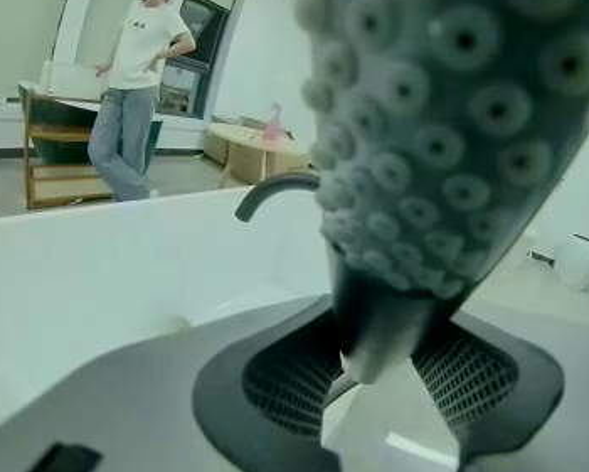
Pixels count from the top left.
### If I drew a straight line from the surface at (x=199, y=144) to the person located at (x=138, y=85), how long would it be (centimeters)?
193.7 centimeters

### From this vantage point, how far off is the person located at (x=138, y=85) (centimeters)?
123.0 centimeters

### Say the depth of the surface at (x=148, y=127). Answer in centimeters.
142.5 centimeters

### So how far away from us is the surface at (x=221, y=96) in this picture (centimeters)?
291.4 centimeters

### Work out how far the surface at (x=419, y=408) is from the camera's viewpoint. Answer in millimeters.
756 millimeters

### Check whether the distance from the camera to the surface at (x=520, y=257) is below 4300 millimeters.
Yes

